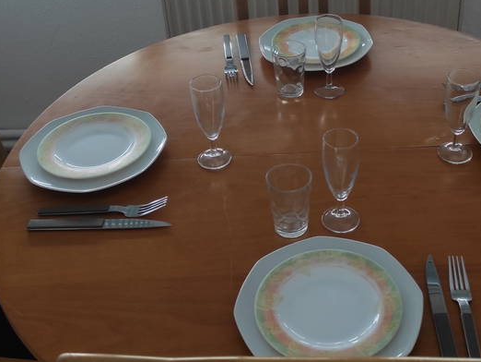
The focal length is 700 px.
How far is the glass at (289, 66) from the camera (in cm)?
140.1
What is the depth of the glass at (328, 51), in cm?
136.8
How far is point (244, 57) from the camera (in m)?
1.51
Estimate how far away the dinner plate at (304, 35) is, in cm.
156.4
